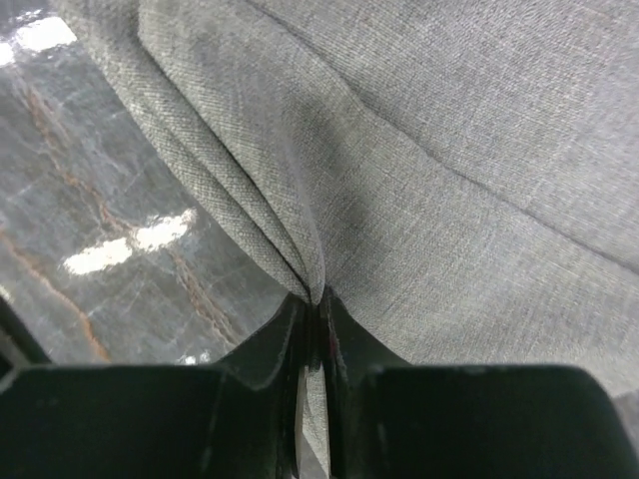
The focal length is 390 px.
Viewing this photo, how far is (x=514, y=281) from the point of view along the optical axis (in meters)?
0.167

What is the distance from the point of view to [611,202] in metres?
0.166

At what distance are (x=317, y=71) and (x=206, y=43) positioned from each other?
3.5 centimetres

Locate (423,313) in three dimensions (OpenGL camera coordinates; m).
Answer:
(0.044, -0.030, -0.162)

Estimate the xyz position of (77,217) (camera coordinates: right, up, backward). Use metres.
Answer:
(-0.080, 0.008, -0.129)

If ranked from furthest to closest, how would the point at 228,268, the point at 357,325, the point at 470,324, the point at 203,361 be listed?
the point at 470,324 > the point at 228,268 > the point at 357,325 > the point at 203,361

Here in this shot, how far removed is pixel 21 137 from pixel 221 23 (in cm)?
7.0

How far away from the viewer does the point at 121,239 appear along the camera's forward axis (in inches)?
5.30

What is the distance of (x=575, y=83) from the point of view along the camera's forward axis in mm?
145

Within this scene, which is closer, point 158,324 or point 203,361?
point 203,361

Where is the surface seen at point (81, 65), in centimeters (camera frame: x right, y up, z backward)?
(-7.0, 5.2, -11.4)

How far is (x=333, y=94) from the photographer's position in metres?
0.128

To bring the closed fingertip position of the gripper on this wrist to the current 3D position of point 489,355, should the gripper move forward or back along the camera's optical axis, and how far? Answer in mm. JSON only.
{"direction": "forward", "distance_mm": 26}

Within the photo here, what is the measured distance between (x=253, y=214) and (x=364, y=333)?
54 millimetres

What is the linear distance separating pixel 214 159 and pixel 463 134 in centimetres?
9.0

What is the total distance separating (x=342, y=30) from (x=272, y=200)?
58 mm

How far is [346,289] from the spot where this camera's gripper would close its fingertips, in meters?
0.014

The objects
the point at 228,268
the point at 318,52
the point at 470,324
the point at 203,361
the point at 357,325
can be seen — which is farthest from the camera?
the point at 470,324

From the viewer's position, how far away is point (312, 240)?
0.130m

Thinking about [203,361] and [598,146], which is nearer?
[203,361]

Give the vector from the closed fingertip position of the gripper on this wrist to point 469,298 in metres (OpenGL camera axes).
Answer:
(0.066, -0.004, -0.015)

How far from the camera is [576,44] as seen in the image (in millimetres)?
139

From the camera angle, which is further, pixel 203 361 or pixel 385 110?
pixel 385 110

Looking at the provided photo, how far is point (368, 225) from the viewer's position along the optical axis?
145mm

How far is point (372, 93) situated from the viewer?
0.132 metres

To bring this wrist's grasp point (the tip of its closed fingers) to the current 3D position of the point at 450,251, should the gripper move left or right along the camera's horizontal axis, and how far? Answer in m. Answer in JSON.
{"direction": "right", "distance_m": 0.055}

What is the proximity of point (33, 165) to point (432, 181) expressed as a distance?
134 millimetres
